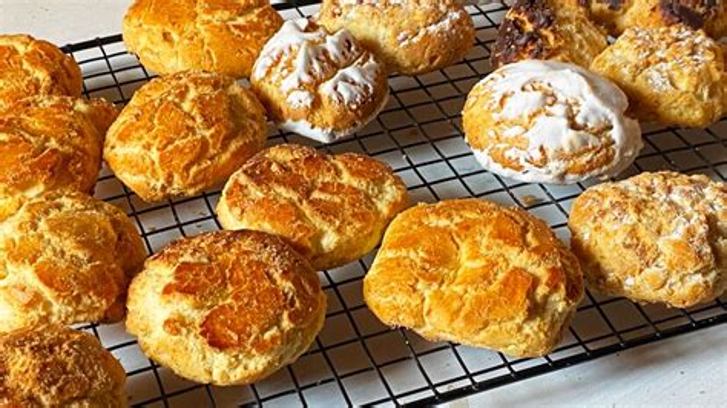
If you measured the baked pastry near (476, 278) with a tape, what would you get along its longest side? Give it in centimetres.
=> 7.2 centimetres
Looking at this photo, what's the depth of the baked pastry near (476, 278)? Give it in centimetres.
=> 47.8 centimetres
